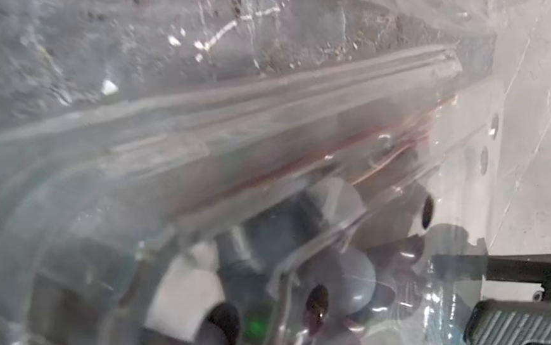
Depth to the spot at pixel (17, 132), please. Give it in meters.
around 0.09 meters
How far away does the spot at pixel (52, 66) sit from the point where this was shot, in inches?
around 4 inches
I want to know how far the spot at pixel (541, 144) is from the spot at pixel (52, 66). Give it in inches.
around 22 inches
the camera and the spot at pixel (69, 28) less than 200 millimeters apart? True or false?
true
